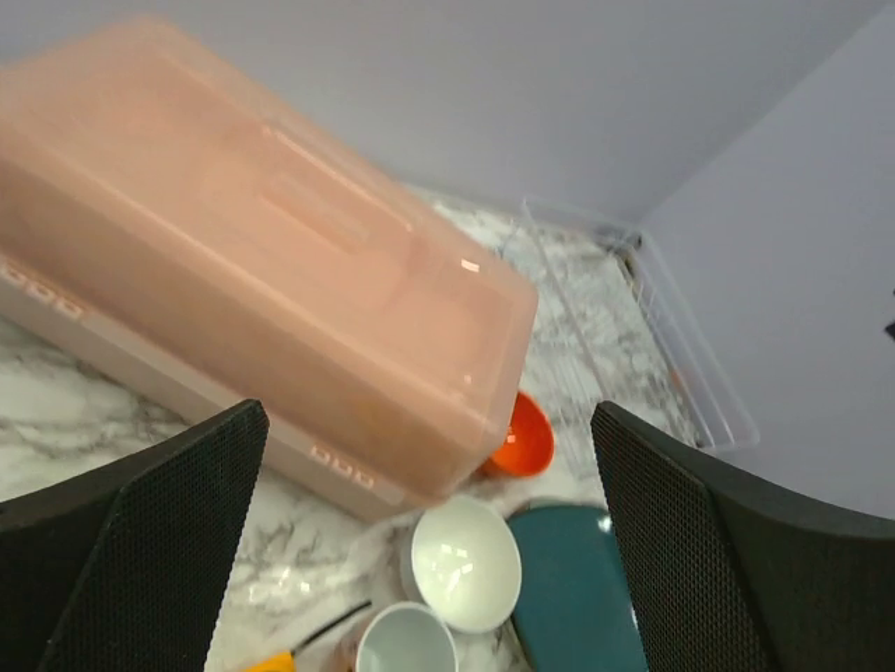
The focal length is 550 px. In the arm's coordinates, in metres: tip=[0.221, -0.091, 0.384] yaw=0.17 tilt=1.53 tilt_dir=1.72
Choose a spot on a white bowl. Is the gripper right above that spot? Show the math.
White bowl: at (462, 566)
Going straight down, the gripper lands at: (254, 565)
Gap right in the picture ≈ 0.240 m
Gap up in the picture ≈ 0.078 m
Picture right, in the arm's axes = (cos(yaw), sin(yaw)) = (cos(0.17), sin(0.17)) = (0.986, 0.169)
Picture up, in the arm's axes = (-sin(yaw), cos(yaw)) = (-0.169, 0.986)
Move = gap right · picture right + gap up · picture up = 0.240 · (0.986, 0.169) + 0.078 · (-0.169, 0.986) = (0.223, 0.117) m
New position = tip + move = (0.221, -0.091) + (0.223, 0.117) = (0.444, 0.026) m
Distance to move = √(0.223² + 0.117²) = 0.252 m
Lined up (within 0.02 m)? 0.252 ≥ 0.02, so no
